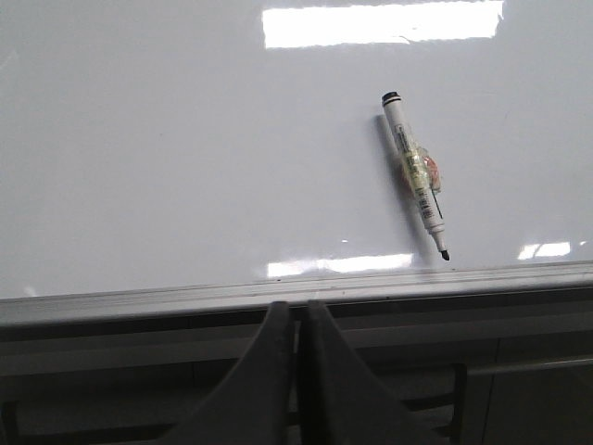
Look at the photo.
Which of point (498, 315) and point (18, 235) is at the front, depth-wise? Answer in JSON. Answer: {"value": "point (18, 235)"}
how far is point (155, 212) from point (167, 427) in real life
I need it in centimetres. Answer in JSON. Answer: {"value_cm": 19}
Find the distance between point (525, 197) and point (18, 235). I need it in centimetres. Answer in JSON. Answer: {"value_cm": 39}
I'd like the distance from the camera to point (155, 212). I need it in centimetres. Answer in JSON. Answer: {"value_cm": 34}
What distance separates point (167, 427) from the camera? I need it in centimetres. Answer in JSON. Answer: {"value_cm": 39}
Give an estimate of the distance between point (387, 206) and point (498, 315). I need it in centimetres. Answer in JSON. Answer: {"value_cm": 13}
